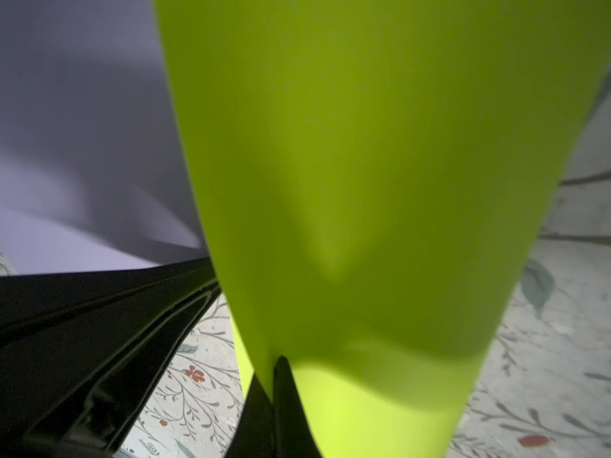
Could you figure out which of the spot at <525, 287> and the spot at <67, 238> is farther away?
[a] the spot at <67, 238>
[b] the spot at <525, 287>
[a]

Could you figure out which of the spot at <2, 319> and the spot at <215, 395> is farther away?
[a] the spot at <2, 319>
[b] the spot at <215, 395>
[b]

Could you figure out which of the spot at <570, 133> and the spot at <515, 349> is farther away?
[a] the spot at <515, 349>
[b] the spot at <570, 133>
[a]

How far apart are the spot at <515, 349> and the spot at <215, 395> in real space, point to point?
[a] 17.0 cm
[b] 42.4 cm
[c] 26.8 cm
[a]

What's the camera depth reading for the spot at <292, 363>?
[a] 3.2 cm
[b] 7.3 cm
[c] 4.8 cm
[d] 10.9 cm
[d]

